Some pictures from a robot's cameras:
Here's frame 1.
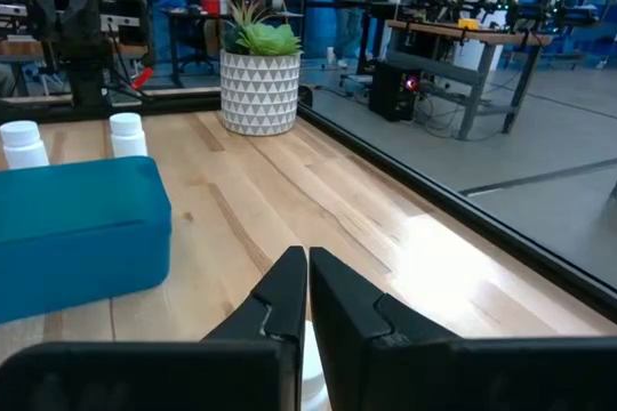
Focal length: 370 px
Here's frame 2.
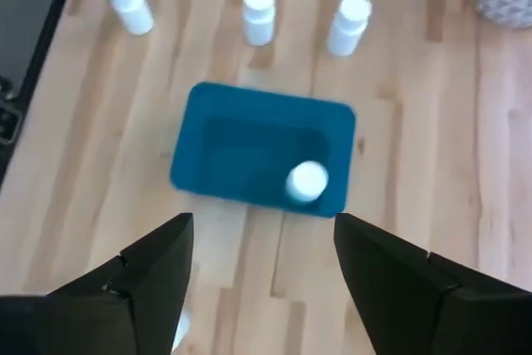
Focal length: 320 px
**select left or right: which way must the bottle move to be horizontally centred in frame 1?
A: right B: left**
A: right

